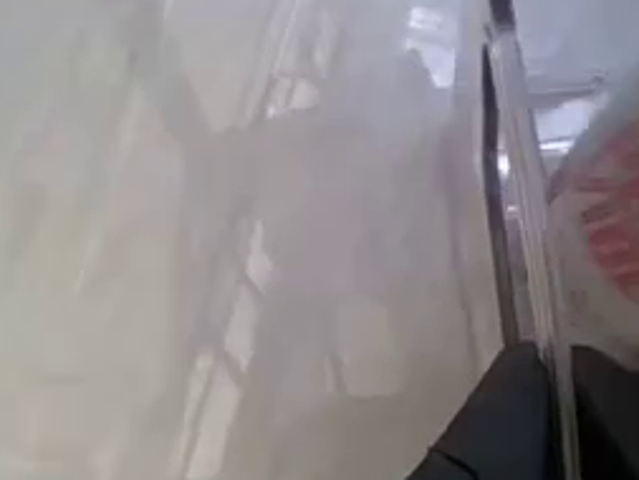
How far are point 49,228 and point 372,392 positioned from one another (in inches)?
3.14

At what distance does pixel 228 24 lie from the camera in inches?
7.96

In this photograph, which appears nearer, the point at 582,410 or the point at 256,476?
the point at 582,410

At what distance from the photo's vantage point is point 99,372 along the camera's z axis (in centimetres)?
18.7

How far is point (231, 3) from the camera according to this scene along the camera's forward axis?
203 mm

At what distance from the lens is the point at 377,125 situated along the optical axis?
19.7 cm

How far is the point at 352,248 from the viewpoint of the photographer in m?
0.191

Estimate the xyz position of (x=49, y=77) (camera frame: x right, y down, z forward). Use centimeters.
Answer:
(-5.9, -3.7, 20.0)

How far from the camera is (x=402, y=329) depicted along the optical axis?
0.187m

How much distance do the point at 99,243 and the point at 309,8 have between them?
0.074 metres

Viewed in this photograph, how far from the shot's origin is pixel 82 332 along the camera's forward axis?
18.9cm

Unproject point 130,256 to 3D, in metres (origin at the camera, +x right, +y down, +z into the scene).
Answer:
(-0.040, 0.004, 0.192)

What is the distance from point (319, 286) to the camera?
7.46 inches

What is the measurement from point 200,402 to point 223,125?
6.3 centimetres

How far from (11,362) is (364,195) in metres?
0.084

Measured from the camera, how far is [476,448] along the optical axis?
0.073 meters

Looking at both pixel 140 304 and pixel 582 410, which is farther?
pixel 140 304

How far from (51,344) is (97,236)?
2.5cm

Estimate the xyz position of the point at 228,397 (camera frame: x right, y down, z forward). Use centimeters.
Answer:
(-1.9, 3.4, 18.5)

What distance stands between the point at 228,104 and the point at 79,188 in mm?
38

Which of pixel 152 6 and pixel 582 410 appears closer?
pixel 582 410
